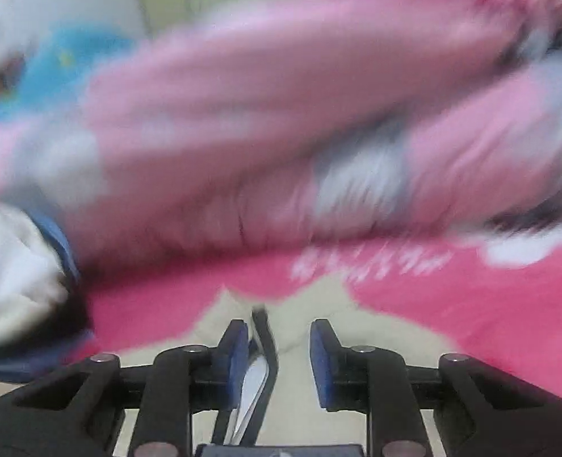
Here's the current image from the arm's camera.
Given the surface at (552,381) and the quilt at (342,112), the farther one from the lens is the quilt at (342,112).
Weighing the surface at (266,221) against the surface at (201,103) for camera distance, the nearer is the surface at (201,103).
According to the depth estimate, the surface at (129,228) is 62.7 cm from the camera.
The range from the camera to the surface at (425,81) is 52.1 cm.
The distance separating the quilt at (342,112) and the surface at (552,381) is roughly 40.5 cm.
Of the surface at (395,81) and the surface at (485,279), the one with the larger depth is the surface at (395,81).
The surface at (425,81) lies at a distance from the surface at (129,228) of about 48.3 cm.
